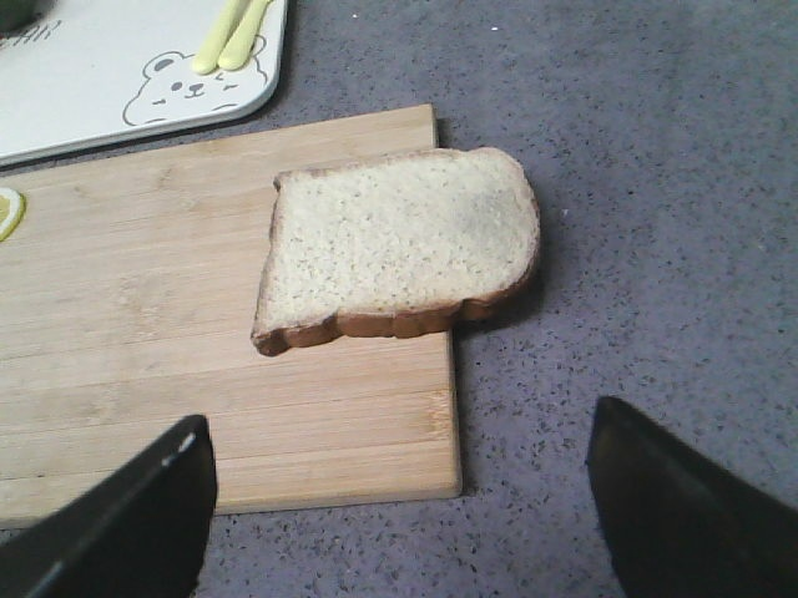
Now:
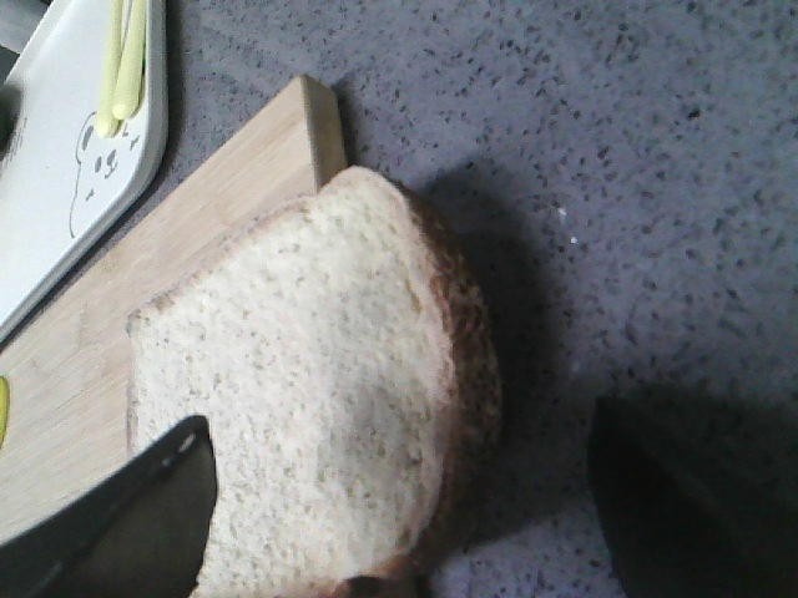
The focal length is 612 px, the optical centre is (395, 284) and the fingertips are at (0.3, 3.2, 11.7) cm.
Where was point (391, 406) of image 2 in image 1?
[500, 240]
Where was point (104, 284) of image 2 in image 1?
[200, 158]
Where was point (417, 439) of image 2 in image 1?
[513, 253]
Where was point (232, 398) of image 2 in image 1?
[383, 225]
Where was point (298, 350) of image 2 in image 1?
[440, 212]
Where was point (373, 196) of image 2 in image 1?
[502, 162]
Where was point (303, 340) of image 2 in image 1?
[444, 208]
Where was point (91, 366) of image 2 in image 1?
[175, 203]
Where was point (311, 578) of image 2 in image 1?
[437, 300]
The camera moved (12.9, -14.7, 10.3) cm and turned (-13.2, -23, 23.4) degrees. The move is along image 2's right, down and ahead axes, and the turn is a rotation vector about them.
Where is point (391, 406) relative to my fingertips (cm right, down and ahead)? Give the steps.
Same point in image 1: (500, 240)
Lens distortion: small
With the camera's turn undone = (500, 240) rotated by (13.2, 23, -23.4) degrees = (729, -30)
Disparity in y = -30 - 406 = -436 px
Pixels from centre = -30 - 284 = -314 px
Depth = (focal length · move down - pixels from centre · move ahead) / disparity = (612 · (-14.7) - (-314) · 10.3) / (-436) = (-8996.4 - (-3234.2)) / (-436) = -5762.2 / (-436) = 13.2 cm
Right of the camera = (x - centre x) · depth / focal length = (391 - 395) · 13.2 / 612 = -0.1 cm
Down from the camera = (y - centre y) · depth / focal length = (406 - 284) · 13.2 / 612 = 2.6 cm
Offset = (right, down, depth) - fingertips = (-0.1, 2.6, 13.2) - (0.3, 3.2, 11.7) = (-0.4, -0.6, 1.5) cm
Between the fingers? no
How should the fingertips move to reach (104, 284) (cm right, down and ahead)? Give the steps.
Same point in image 1: (200, 158)
Lens distortion: small
With the camera's turn undone = (200, 158) rotated by (13.2, 23, -23.4) degrees = (380, 57)
Disparity in x = 380 - 104 = 276 px
Pixels from centre = 380 - 395 = -15 px
Depth = (focal length · move right - pixels from centre · move ahead) / disparity = (612 · 12.9 - (-15) · 10.3) / 276 = (7894.8 - (-154.5)) / 276 = 8049.3 / 276 = 29.2 cm
Right of the camera = (x - centre x) · depth / focal length = (104 - 395) · 29.2 / 612 = -13.9 cm
Down from the camera = (y - centre y) · depth / focal length = (284 - 284) · 29.2 / 612 = 0.0 cm
Offset = (right, down, depth) - fingertips = (-13.9, 0.0, 29.2) - (0.3, 3.2, 11.7) = (-14.2, -3.2, 17.5) cm
Between the fingers? no
